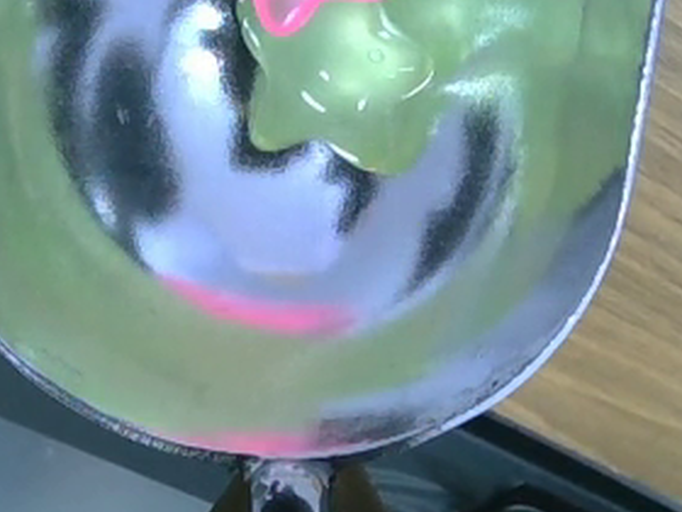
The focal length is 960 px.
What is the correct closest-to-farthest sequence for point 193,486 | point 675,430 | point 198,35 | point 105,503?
point 198,35 < point 675,430 < point 193,486 < point 105,503

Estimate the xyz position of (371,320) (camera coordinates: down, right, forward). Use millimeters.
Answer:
(7, 3, 102)

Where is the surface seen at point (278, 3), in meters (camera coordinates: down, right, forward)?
(-0.024, -0.006, 0.094)

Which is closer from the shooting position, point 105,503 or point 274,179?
point 274,179

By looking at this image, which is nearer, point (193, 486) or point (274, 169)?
point (274, 169)

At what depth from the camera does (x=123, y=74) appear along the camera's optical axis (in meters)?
0.095

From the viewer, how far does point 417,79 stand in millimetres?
98

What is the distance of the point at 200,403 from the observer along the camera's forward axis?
0.101m

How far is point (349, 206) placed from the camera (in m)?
0.100

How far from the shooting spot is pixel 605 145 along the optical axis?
0.102 m

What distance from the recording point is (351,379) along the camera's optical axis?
102 mm

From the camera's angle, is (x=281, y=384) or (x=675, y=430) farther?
(x=675, y=430)

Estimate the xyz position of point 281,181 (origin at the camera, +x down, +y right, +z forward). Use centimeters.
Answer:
(-0.7, -0.6, 9.9)

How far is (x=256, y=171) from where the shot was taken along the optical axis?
0.099 meters

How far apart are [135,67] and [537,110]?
4.1cm

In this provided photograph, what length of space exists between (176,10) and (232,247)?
2.4cm

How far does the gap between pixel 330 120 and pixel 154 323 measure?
2.8 centimetres

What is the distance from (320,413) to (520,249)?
28mm

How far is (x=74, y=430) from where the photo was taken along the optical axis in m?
0.375

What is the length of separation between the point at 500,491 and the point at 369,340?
28.1 centimetres

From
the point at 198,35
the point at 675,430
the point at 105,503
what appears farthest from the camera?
the point at 105,503

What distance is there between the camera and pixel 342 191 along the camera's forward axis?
0.100 meters
